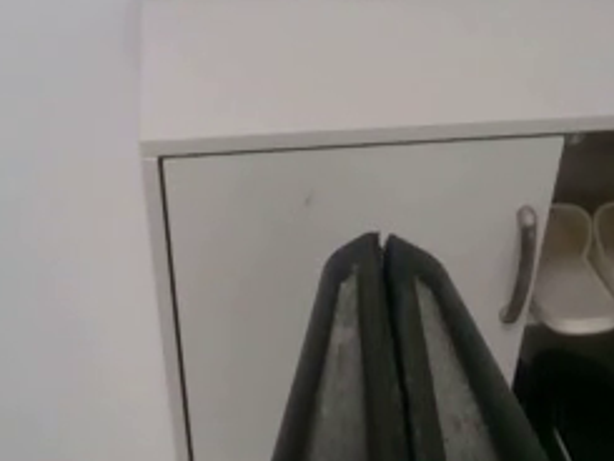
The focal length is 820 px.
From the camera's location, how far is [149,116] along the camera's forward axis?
44.4cm

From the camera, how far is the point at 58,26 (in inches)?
25.89

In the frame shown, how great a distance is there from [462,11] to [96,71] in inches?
11.52

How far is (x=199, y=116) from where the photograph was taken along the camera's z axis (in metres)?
0.45

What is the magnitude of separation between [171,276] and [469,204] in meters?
0.18

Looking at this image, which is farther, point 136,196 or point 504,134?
point 136,196

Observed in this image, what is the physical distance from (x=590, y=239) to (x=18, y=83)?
485 mm

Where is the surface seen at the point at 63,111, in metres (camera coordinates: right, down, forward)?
(-0.200, -0.097, 0.691)

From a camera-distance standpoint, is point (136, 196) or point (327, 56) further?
point (136, 196)

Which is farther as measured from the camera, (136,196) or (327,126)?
(136,196)

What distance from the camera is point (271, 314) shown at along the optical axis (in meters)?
0.49

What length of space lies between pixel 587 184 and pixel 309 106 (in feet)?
1.47

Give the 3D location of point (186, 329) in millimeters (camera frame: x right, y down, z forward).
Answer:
(-70, 59, 483)

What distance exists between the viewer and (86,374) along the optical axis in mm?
835

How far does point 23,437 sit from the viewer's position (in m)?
0.86

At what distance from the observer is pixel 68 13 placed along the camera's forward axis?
654mm

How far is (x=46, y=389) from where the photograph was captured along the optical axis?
0.84 meters

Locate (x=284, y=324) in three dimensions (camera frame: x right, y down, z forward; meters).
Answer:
(-0.013, 0.058, 0.497)

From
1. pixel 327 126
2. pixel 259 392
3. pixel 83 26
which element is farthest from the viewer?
pixel 83 26

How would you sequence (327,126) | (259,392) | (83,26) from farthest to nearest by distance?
(83,26)
(259,392)
(327,126)

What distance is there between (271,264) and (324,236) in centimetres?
3.4

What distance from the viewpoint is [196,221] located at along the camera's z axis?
0.45 meters

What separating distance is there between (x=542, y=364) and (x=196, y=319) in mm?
487
